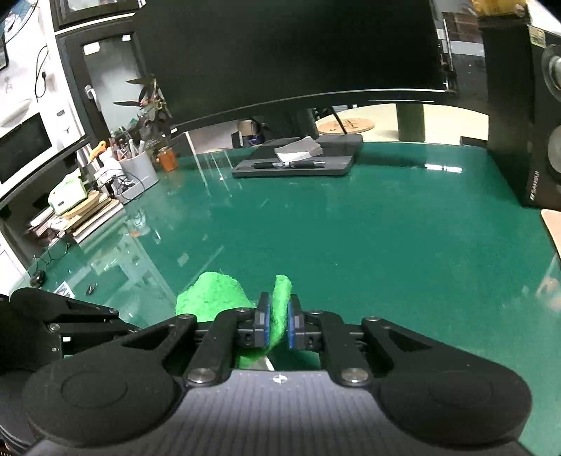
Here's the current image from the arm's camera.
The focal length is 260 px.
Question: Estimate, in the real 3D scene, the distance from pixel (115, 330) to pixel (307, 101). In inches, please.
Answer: 15.1

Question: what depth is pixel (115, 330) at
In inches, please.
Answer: 5.4

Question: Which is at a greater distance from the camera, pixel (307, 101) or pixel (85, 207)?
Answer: pixel (85, 207)

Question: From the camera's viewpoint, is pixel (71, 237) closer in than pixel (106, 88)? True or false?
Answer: True

